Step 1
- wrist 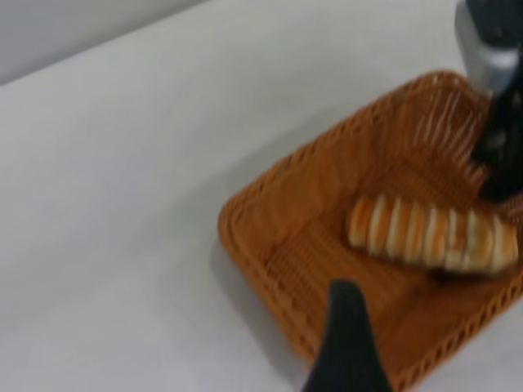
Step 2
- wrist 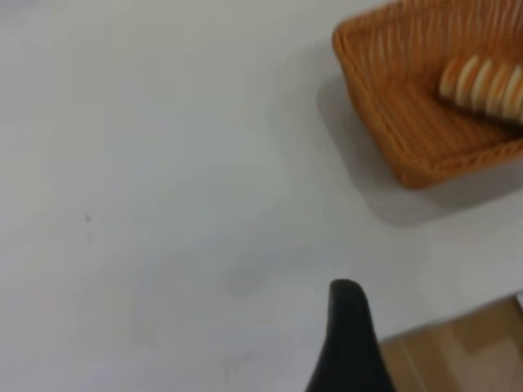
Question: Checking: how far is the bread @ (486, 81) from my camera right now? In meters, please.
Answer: 0.510

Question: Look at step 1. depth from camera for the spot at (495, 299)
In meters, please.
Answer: 0.394

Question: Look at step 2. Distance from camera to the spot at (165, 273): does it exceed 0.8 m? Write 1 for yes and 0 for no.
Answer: 0

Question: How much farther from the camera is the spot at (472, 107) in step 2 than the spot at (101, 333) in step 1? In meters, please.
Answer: 0.086

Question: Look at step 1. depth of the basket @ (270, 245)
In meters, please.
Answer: 0.474

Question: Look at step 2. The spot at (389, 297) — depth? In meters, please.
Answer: 0.467

